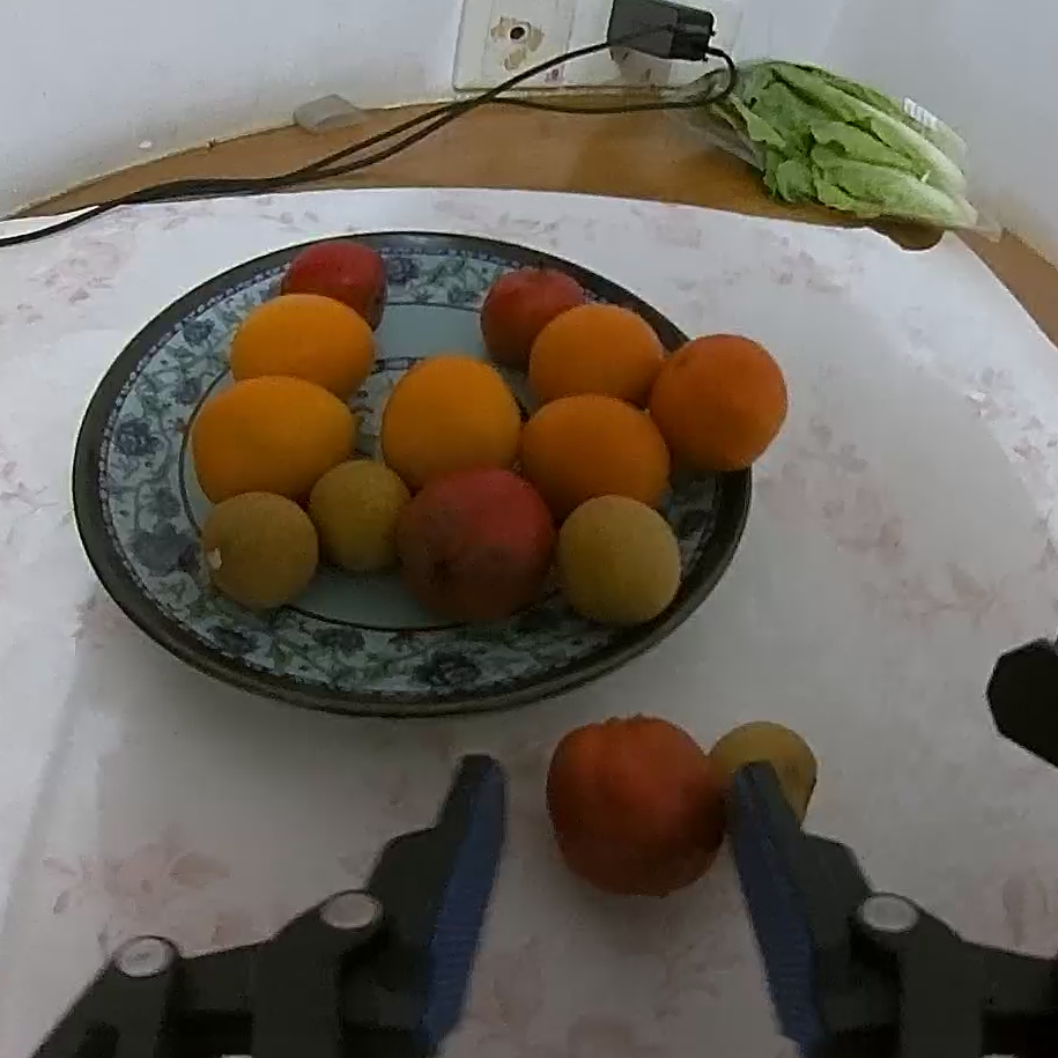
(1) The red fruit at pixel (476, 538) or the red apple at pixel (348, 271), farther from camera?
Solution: red apple
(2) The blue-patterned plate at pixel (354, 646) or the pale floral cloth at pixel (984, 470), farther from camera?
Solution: pale floral cloth
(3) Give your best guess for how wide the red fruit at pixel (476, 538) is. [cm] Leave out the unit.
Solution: 3.1
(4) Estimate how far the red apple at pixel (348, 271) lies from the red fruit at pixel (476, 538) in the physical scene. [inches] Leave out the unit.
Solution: 3.9
